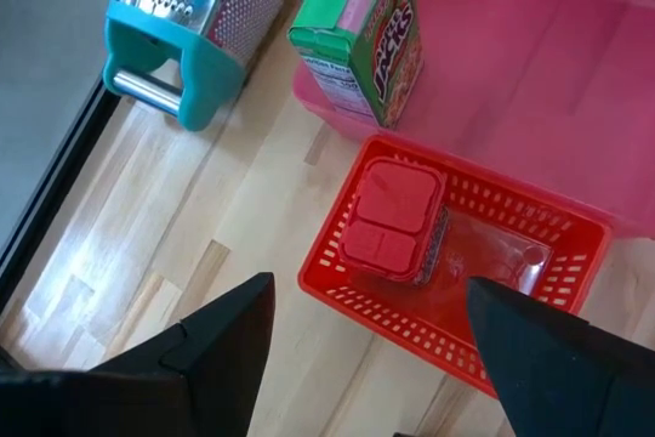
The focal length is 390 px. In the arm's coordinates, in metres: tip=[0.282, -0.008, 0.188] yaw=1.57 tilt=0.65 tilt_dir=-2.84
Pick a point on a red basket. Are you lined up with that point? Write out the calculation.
Red basket: at (425, 323)
Where the gripper would land, going straight down: (407, 315)
Gap right in the image ≈ 0.012 m
Gap up in the image ≈ -0.006 m
Image right, in the arm's axes = (cos(yaw), sin(yaw)) = (cos(1.57), sin(1.57)) = (0.001, 1.000)
Image up, in the arm's axes = (-sin(yaw), cos(yaw)) = (-1.000, 0.001)
Move = gap right × image right + gap up × image up = 0.012 × (0.001, 1.000) + (-0.006) × (-1.000, 0.001) = (0.006, 0.012) m
Target = tip + move = (0.282, -0.008) + (0.006, 0.012) = (0.288, 0.004) m
Distance to move = √(0.006² + 0.012²) = 0.013 m
Lined up (within 0.02 m)? 0.013 < 0.02, so yes
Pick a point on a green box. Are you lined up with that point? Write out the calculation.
Green box: at (354, 40)
Where the gripper would land, going straight down: (407, 315)
Gap right in the image ≈ -0.014 m
Gap up in the image ≈ 0.137 m
Image right, in the arm's axes = (cos(yaw), sin(yaw)) = (cos(1.57), sin(1.57)) = (0.001, 1.000)
Image up, in the arm's axes = (-sin(yaw), cos(yaw)) = (-1.000, 0.001)
Move = gap right × image right + gap up × image up = -0.014 × (0.001, 1.000) + 0.137 × (-1.000, 0.001) = (-0.137, -0.014) m
Target = tip + move = (0.282, -0.008) + (-0.137, -0.014) = (0.145, -0.022) m
Distance to move = √((-0.137)² + (-0.014)²) = 0.138 m
Lined up (within 0.02 m)? 0.138 ≥ 0.02, so no
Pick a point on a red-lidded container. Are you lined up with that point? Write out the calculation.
Red-lidded container: at (393, 231)
Where the gripper would land, going straight down: (407, 315)
Gap right in the image ≈ -0.001 m
Gap up in the image ≈ 0.042 m
Image right, in the arm's axes = (cos(yaw), sin(yaw)) = (cos(1.57), sin(1.57)) = (0.001, 1.000)
Image up, in the arm's axes = (-sin(yaw), cos(yaw)) = (-1.000, 0.001)
Move = gap right × image right + gap up × image up = -0.001 × (0.001, 1.000) + 0.042 × (-1.000, 0.001) = (-0.042, -0.001) m
Target = tip + move = (0.282, -0.008) + (-0.042, -0.001) = (0.240, -0.009) m
Distance to move = √((-0.042)² + (-0.001)²) = 0.042 m
Lined up (within 0.02 m)? 0.042 ≥ 0.02, so no
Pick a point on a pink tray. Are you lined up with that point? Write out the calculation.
Pink tray: at (568, 91)
Where the gripper would land, going straight down: (407, 315)
Gap right in the image ≈ 0.124 m
Gap up in the image ≈ 0.156 m
Image right, in the arm's axes = (cos(yaw), sin(yaw)) = (cos(1.57), sin(1.57)) = (0.001, 1.000)
Image up, in the arm's axes = (-sin(yaw), cos(yaw)) = (-1.000, 0.001)
Move = gap right × image right + gap up × image up = 0.124 × (0.001, 1.000) + 0.156 × (-1.000, 0.001) = (-0.156, 0.124) m
Target = tip + move = (0.282, -0.008) + (-0.156, 0.124) = (0.126, 0.116) m
Distance to move = √((-0.156)² + 0.124²) = 0.199 m
Lined up (within 0.02 m)? 0.199 ≥ 0.02, so no
